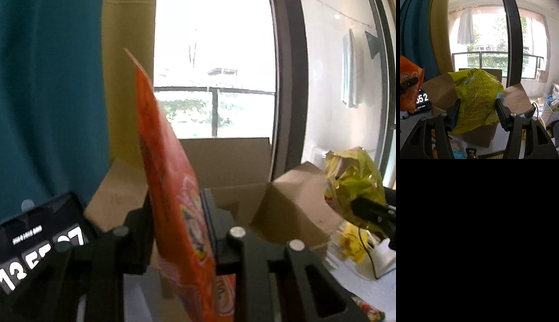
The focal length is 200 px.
[INFO] depth to the open cardboard box at x=230, y=163: 455 millimeters.
[INFO] depth reading for pixel x=121, y=100: 284 millimeters.
[INFO] closer to camera (pixel x=172, y=190 vs pixel x=24, y=137): Pixel x=172, y=190.
[INFO] camera range to pixel x=54, y=176: 266 millimeters.
[INFO] lens-to-pixel x=333, y=66 distance: 1492 millimeters.
[INFO] pixel x=121, y=173 camera depth: 335 millimeters.
[INFO] pixel x=83, y=217 depth: 305 millimeters.
